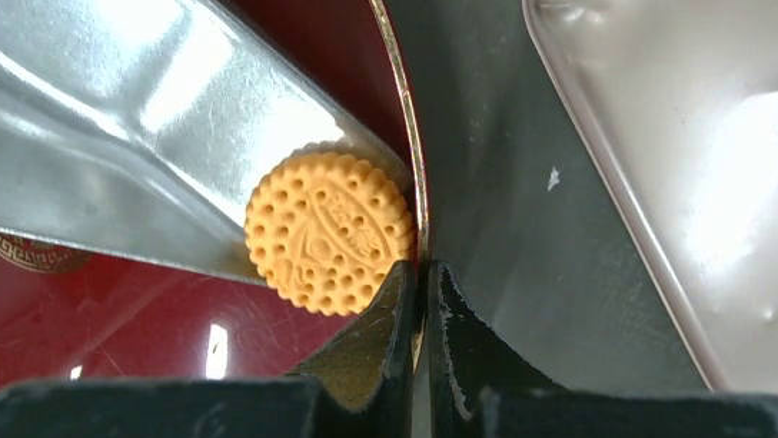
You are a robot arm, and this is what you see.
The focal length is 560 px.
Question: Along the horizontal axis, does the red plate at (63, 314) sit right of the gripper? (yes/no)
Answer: no

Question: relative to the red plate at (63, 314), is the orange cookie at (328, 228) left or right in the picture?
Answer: right

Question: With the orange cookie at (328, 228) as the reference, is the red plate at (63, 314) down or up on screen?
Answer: down

